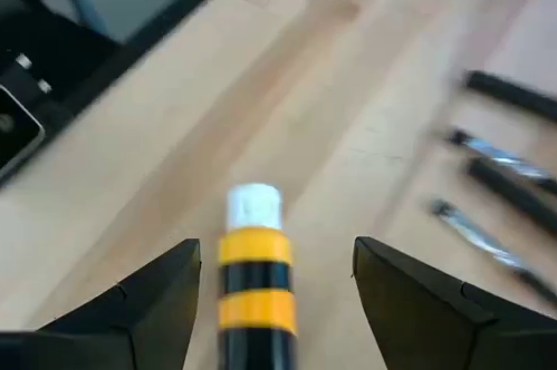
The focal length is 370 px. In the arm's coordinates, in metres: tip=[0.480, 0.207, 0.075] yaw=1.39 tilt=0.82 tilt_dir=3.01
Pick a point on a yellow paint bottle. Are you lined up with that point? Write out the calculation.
Yellow paint bottle: pixel (256, 304)
Where the gripper would land if lowered straight down: (280, 290)
Offset right in the image ≈ -0.010 m
Offset up in the image ≈ -0.006 m
Image right, in the arm's axes = (cos(yaw), sin(yaw)) = (cos(1.39), sin(1.39)) = (0.180, 0.984)
Image up, in the arm's axes = (-sin(yaw), cos(yaw)) = (-0.984, 0.180)
Move = offset right × image right + offset up × image up = -0.010 × (0.180, 0.984) + (-0.006) × (-0.984, 0.180) = (0.004, -0.011) m
New position = tip + move = (0.480, 0.207) + (0.004, -0.011) = (0.484, 0.196) m
Length of the move = √(0.004² + (-0.011)²) = 0.012 m
Lined up (within 0.02 m)? 0.012 < 0.02, so yes
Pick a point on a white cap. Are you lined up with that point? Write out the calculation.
White cap: pixel (256, 197)
Where the gripper would land if lowered straight down: (280, 290)
Offset right in the image ≈ -0.010 m
Offset up in the image ≈ 0.043 m
Image right, in the arm's axes = (cos(yaw), sin(yaw)) = (cos(1.39), sin(1.39)) = (0.180, 0.984)
Image up, in the arm's axes = (-sin(yaw), cos(yaw)) = (-0.984, 0.180)
Move = offset right × image right + offset up × image up = -0.010 × (0.180, 0.984) + 0.043 × (-0.984, 0.180) = (-0.044, -0.002) m
New position = tip + move = (0.480, 0.207) + (-0.044, -0.002) = (0.436, 0.205) m
Length of the move = √((-0.044)² + (-0.002)²) = 0.044 m
Lined up (within 0.02 m)? 0.044 ≥ 0.02, so no
